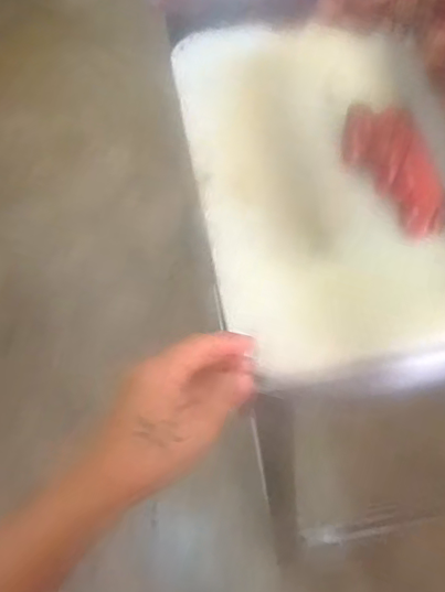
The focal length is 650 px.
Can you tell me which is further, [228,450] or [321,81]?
[228,450]

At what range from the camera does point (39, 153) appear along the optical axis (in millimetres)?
1967

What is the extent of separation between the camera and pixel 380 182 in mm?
621

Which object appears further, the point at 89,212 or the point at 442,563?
the point at 89,212

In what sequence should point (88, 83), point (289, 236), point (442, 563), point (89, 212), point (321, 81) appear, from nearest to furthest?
point (289, 236) → point (321, 81) → point (442, 563) → point (89, 212) → point (88, 83)

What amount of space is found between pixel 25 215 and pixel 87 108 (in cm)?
41.4

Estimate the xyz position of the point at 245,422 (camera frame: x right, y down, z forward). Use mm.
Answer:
(47, 257, 1307)

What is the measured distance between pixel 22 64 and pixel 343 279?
1973 millimetres

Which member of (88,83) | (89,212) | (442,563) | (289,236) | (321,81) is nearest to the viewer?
(289,236)

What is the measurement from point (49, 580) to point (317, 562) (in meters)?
0.957

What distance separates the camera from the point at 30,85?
7.121ft

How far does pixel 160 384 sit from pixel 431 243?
1.073 feet

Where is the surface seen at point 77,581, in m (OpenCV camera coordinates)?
(-0.280, 0.554, 1.245)

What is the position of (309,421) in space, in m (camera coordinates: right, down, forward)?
(0.171, 0.247, 1.260)

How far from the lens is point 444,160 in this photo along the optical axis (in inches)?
25.21

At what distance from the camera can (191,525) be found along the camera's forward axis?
1279 mm

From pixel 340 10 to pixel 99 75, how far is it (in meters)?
1.471

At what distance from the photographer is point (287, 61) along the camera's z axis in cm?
75.8

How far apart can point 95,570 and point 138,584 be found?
0.298 ft

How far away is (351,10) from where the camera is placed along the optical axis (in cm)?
78.3

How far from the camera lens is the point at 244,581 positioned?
3.957ft

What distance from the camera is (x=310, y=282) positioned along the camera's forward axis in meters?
0.583

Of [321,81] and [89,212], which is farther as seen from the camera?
[89,212]
